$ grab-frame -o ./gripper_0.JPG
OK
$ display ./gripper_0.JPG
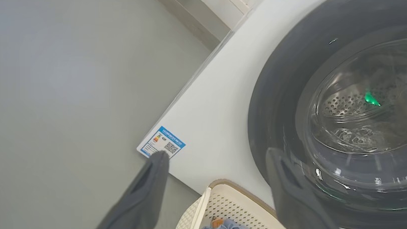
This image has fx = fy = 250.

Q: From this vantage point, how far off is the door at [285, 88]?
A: Approximately 36.4 centimetres.
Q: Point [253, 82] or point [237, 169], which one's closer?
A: Point [253, 82].
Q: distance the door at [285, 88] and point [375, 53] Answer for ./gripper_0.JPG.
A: Approximately 14.1 centimetres.
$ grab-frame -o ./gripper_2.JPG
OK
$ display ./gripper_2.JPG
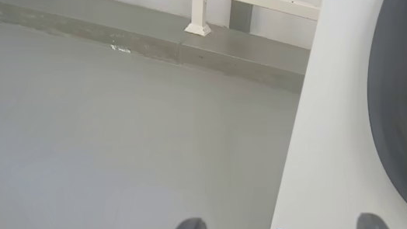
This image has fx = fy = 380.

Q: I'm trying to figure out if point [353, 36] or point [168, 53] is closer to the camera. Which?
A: Point [353, 36].
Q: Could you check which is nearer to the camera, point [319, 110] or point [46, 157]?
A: Point [319, 110].
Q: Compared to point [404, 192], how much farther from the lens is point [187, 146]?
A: Approximately 48.9 centimetres.
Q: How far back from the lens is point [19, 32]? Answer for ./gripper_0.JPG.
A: Approximately 59.6 centimetres.
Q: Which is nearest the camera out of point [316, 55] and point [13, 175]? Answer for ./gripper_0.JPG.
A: Point [316, 55].
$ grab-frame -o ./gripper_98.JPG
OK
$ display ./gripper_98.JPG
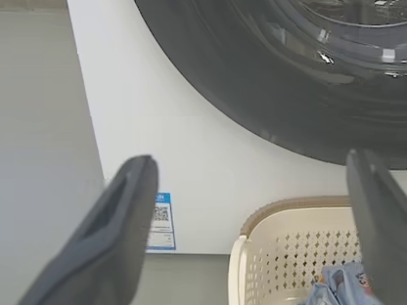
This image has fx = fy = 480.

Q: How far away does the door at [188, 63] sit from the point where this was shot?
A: Approximately 40.8 centimetres.
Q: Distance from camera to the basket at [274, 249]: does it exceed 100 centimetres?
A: No.
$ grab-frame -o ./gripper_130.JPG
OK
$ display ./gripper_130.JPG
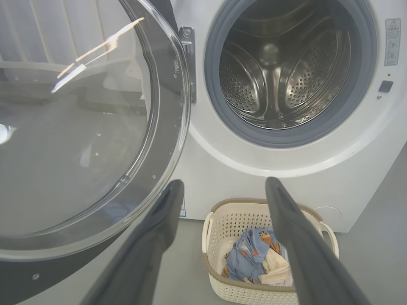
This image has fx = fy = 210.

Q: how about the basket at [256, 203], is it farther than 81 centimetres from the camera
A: No.
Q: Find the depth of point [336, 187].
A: Approximately 48.6 centimetres.
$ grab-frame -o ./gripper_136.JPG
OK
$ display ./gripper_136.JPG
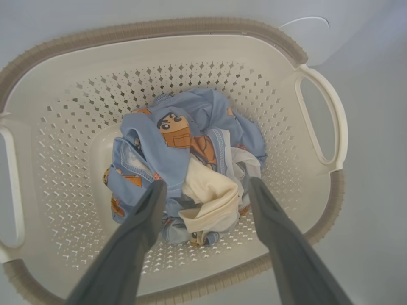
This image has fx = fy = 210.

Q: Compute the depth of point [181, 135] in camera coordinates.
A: Approximately 21.0 centimetres.
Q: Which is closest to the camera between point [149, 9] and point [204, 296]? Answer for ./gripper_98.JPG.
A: Point [149, 9].
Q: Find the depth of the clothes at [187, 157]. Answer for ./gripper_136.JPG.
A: Approximately 20.3 centimetres.
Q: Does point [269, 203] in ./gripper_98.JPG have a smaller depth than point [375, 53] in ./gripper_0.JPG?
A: No.
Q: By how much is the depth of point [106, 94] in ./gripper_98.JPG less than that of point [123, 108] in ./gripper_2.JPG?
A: 51.7 centimetres.
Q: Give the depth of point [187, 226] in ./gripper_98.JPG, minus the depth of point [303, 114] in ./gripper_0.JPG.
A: 21.1 centimetres.
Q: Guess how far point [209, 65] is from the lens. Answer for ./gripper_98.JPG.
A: Approximately 40.6 centimetres.
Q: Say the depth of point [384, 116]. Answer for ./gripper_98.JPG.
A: Approximately 42.0 centimetres.
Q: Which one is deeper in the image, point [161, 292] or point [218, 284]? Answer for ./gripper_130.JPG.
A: Point [161, 292].
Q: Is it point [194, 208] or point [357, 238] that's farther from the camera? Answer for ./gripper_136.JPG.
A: Point [357, 238].
